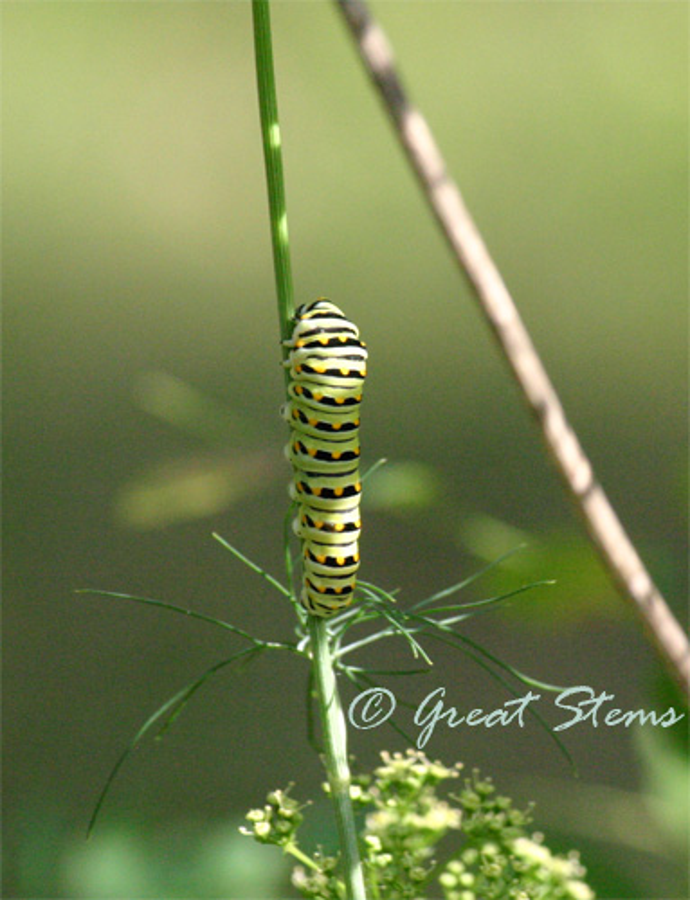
I'd like to know the distance between the spot at pixel column 337, row 540 and the thin leaf @ column 154, row 720.
(a) 4.1 cm (b) 2.8 cm
(a) 4.1 cm
Could you tell me how far apart the yellow-green flower cluster @ column 274, row 819 and the caterpillar body segment @ column 325, row 450 really are?
(a) 3.3 cm (b) 5.1 cm
(b) 5.1 cm
Between the spot at pixel column 496, row 317 and the thin leaf @ column 154, row 720, which is further from where the shot was taken?
(a) the thin leaf @ column 154, row 720 (b) the spot at pixel column 496, row 317
(a) the thin leaf @ column 154, row 720
Need depth of the caterpillar body segment @ column 325, row 450 from the camera.
(a) 30.8 cm (b) 20.6 cm (c) 13.9 cm (d) 9.3 cm
(b) 20.6 cm
Would you say the spot at pixel column 332, row 515 or the spot at pixel column 548, row 549 is farther from the camera?
(a) the spot at pixel column 548, row 549 (b) the spot at pixel column 332, row 515
(a) the spot at pixel column 548, row 549
Length of the straight line joining the spot at pixel column 332, row 515 and the spot at pixel column 548, row 549?
(a) 12.9 cm (b) 8.6 cm
(b) 8.6 cm
How far away from the viewer does the yellow-green flower cluster @ column 274, row 819 sit?
(a) 21.8 cm (b) 11.4 cm
(a) 21.8 cm
How far back from the lens is the spot at pixel column 337, row 540?
(a) 9.5 cm (b) 20.8 cm
(b) 20.8 cm
